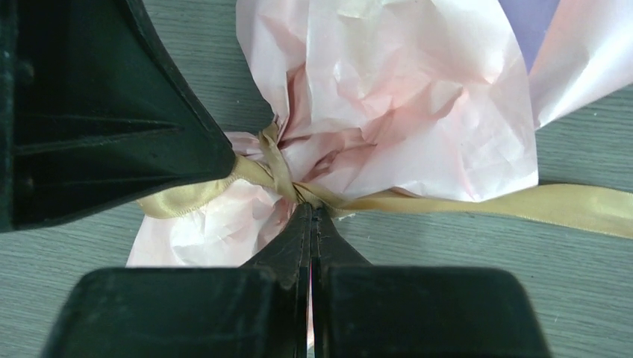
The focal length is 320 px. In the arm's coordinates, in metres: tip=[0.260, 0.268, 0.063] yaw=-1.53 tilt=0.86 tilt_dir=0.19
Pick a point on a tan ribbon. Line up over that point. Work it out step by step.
Tan ribbon: pixel (587, 208)
Where the gripper would land: (327, 204)
Gap right in the image: about 0.147 m
Gap up in the image: about 0.001 m
Image right, in the arm's axes = (cos(yaw), sin(yaw)) = (cos(-1.53), sin(-1.53)) = (0.041, -0.999)
Image up, in the arm's axes = (-sin(yaw), cos(yaw)) = (0.999, 0.041)
Move = gap right * image right + gap up * image up = 0.147 * (0.041, -0.999) + 0.001 * (0.999, 0.041) = (0.007, -0.147) m
New position = tip + move = (0.260, 0.268) + (0.007, -0.147) = (0.267, 0.121) m
Length of the move = sqrt(0.007^2 + (-0.147)^2) = 0.147 m
Lined up already (within 0.02 m)? 0.147 >= 0.02, so no
